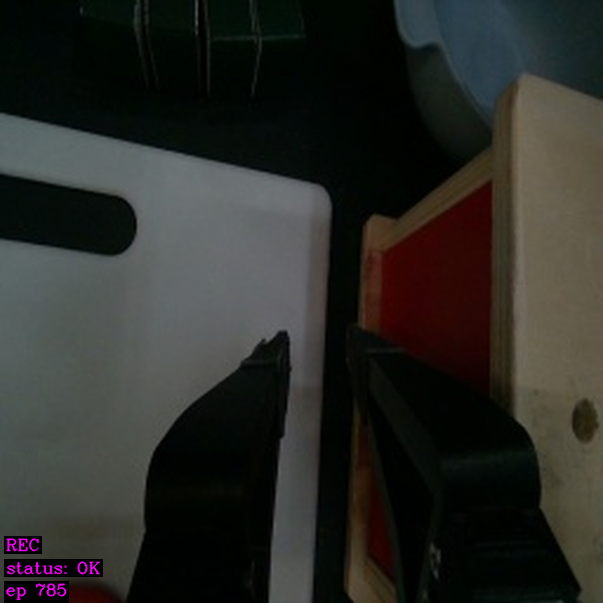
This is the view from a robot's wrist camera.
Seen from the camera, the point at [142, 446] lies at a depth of 6.9 inches.
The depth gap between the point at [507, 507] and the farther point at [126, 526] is 3.9 inches.
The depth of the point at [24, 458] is 6.4 inches.
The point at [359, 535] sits 7.7 inches from the camera.
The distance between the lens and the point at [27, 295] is 7.0 inches.
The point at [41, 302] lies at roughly 7.0 inches from the camera.
